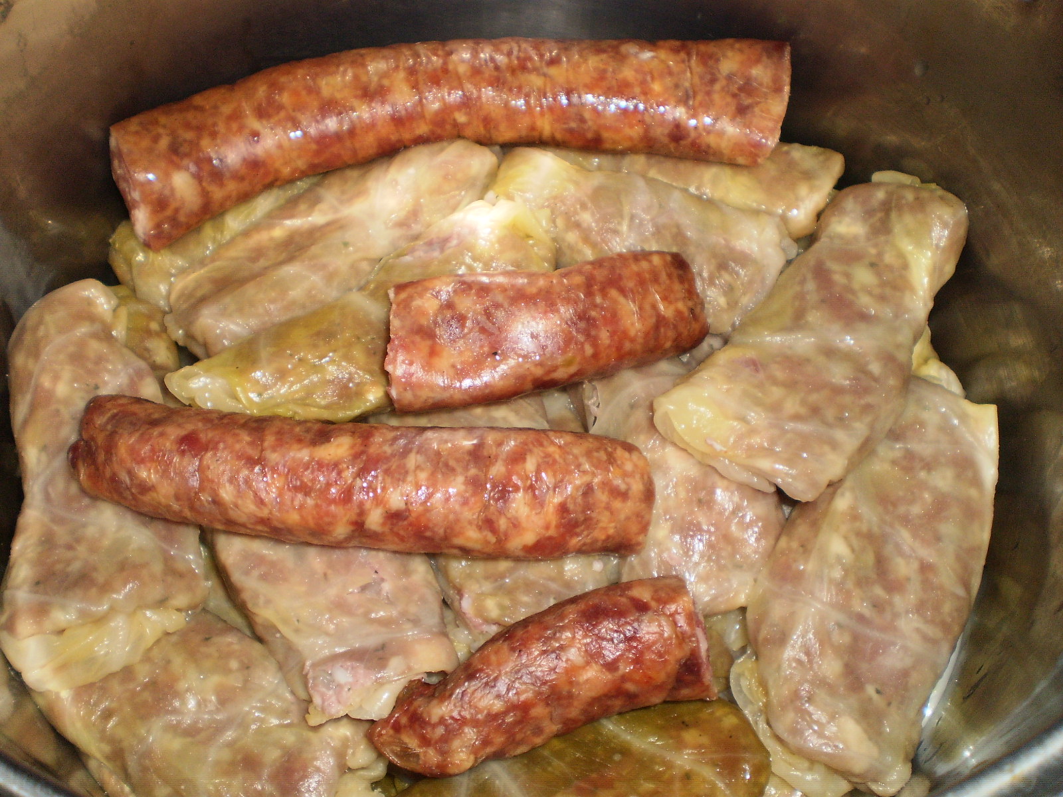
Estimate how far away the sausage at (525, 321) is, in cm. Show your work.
Edge pixels: (383, 362), (705, 315)
True size ≈ 8.6 cm
Size in pixels = sqrt((705 - 383)^2 + (362 - 315)^2) = 325 px
Focal length ≈ 1100 px
Distance from the camera = focal length * true size / size in pixels = 1100 * 8.6 / 325 = 29.1 cm
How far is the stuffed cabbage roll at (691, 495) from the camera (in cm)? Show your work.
Edge pixels: (666, 358), (720, 613)
True size ≈ 7.1 cm
Size in pixels = sqrt((720 - 666)^2 + (613 - 358)^2) = 261 px
Distance from the camera = focal length * true size / size in pixels = 1100 * 7.1 / 261 = 29.9 cm
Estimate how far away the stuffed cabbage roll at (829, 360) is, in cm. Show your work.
Edge pixels: (959, 200), (719, 472)
True size ≈ 9.9 cm
Size in pixels = sqrt((959 - 719)^2 + (472 - 200)^2) = 363 px
Distance from the camera = focal length * true size / size in pixels = 1100 * 9.9 / 363 = 30.0 cm
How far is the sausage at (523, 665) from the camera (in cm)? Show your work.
Edge pixels: (369, 732), (705, 634)
True size ≈ 8.6 cm
Size in pixels = sqrt((705 - 369)^2 + (732 - 634)^2) = 350 px
Distance from the camera = focal length * true size / size in pixels = 1100 * 8.6 / 350 = 27.0 cm
